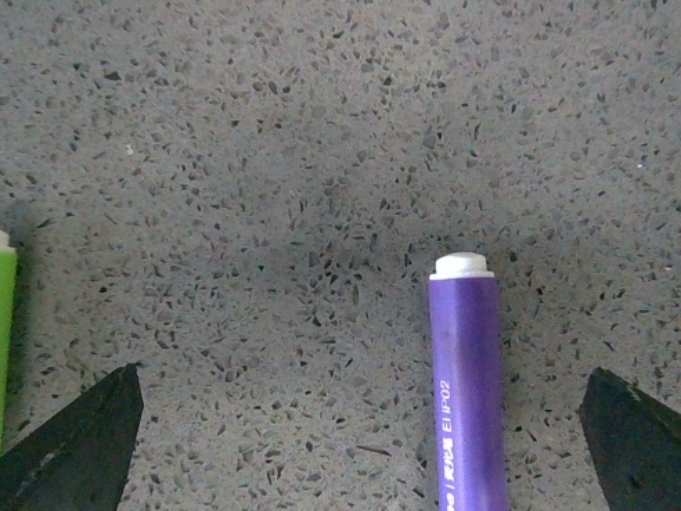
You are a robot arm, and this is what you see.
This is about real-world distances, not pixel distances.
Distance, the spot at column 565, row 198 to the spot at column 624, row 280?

About 0.025 metres, straight-line.

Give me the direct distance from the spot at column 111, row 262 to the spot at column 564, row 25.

Just about 0.131 metres.

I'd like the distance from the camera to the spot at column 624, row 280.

Estimated at 0.140 metres.

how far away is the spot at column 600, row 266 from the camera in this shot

About 0.140 metres.

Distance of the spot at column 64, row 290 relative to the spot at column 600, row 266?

My estimate is 0.134 metres.

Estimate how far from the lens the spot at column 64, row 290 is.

The camera is 0.135 metres from the spot at column 64, row 290.

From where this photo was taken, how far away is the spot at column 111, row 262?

Maybe 0.137 metres.

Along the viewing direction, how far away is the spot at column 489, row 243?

Depth: 0.140 metres.

